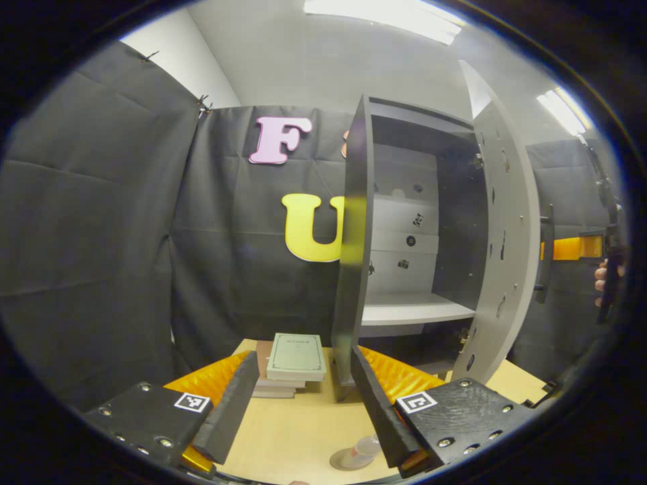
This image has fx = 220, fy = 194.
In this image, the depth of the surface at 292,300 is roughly 0.88 metres.
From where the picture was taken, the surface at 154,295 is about 0.63 metres away.
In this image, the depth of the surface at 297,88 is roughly 1.82 metres.
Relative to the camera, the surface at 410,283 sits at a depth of 0.76 metres.
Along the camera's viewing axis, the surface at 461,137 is 0.50 metres out.
